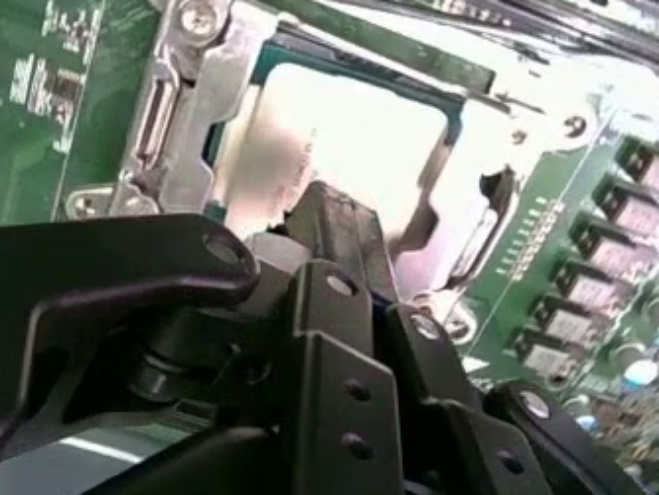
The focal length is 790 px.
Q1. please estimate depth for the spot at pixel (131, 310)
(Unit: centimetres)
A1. 9.8 centimetres

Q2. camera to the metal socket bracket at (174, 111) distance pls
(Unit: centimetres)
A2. 16.2 centimetres

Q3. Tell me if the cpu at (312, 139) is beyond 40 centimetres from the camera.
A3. no

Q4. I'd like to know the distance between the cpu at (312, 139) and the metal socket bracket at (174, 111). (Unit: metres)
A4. 0.029 metres

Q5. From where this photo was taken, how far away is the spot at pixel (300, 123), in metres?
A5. 0.161 metres

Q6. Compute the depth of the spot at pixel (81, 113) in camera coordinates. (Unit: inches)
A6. 6.6 inches

